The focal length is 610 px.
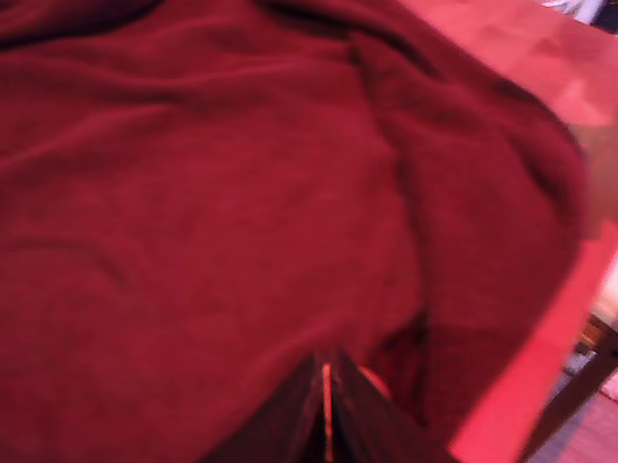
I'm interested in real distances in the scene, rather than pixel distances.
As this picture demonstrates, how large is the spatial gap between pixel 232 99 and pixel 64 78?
97mm

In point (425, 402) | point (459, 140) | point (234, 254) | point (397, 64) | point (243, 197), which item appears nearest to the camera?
point (425, 402)

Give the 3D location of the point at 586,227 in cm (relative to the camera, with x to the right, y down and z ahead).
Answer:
(15.0, -0.2, 33.5)

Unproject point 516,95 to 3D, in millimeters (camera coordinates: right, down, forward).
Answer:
(141, -92, 420)

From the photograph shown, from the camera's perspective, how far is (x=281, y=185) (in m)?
0.33

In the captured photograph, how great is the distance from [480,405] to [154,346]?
0.457 ft

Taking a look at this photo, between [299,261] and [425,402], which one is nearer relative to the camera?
[425,402]

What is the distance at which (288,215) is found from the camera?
316mm

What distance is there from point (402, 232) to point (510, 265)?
55 millimetres

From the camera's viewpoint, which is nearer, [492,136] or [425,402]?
[425,402]

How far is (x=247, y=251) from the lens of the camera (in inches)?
11.58

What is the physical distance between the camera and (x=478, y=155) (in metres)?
0.36

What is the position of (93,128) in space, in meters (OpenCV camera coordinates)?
(-0.117, -0.056, 0.332)

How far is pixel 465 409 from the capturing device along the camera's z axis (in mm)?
244

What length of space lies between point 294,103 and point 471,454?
22.7 cm

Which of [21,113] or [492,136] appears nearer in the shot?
[21,113]

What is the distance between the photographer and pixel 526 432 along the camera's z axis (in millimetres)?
259

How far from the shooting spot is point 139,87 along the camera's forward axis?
0.35m

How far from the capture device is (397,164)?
0.36 meters

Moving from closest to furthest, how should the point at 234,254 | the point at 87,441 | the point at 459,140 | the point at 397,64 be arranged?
the point at 87,441 < the point at 234,254 < the point at 459,140 < the point at 397,64

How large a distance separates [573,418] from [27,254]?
43.84 inches

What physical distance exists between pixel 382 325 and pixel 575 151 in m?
0.19

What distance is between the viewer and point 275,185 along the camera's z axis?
33.0 centimetres
